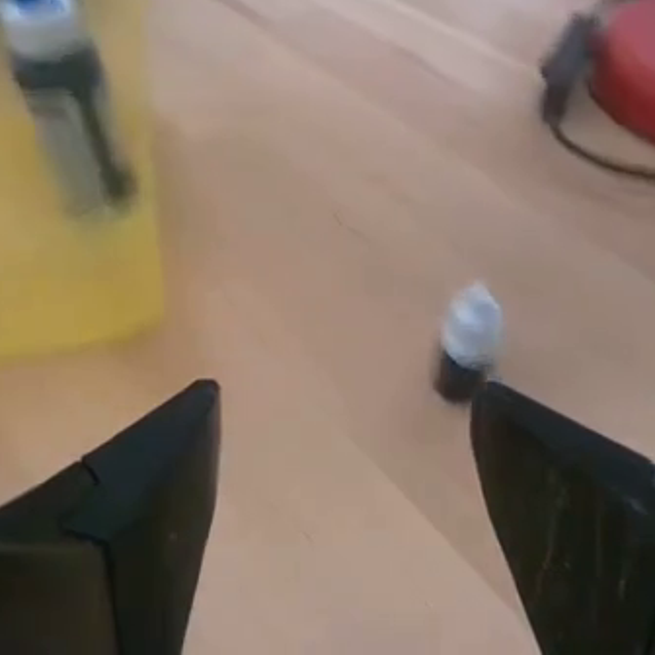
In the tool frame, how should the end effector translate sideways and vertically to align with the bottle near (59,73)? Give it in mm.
98 millimeters left; 53 millimeters up

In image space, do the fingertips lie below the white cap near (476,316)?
yes

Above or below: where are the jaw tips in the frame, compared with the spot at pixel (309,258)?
below

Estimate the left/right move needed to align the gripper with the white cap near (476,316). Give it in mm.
43 millimeters right

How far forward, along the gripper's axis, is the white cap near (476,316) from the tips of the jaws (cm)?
8.1 centimeters

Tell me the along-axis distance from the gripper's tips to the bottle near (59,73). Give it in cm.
14.7 centimeters

